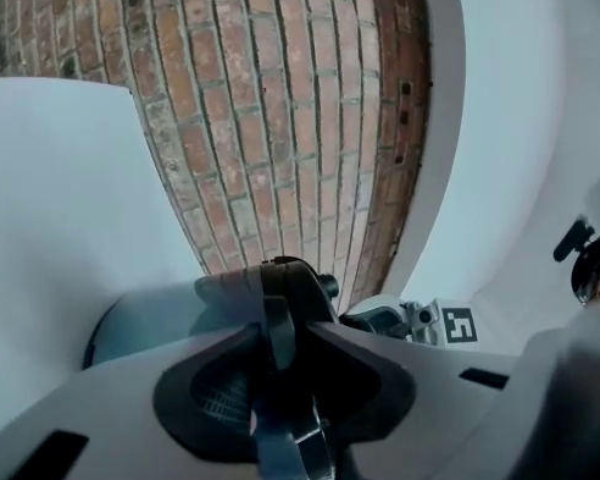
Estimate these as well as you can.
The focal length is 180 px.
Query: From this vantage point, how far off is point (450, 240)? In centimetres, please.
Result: 56.6
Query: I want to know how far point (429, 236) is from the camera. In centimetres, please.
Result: 50.7
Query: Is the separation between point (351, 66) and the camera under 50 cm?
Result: Yes.
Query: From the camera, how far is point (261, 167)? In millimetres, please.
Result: 381
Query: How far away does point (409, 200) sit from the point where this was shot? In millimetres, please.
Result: 584
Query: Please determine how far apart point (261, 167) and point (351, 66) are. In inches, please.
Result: 12.0
